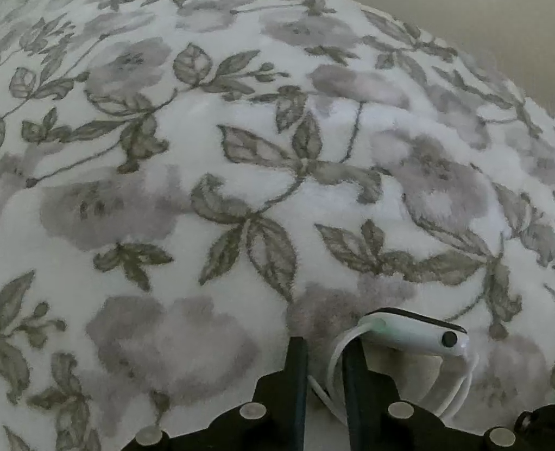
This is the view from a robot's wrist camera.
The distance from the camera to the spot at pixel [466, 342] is 98 mm.
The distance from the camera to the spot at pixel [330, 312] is 132 mm.
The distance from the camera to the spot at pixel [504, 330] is 134 mm.
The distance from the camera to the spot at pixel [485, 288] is 143 mm.
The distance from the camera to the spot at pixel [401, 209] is 156 mm.
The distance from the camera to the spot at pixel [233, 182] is 149 mm.
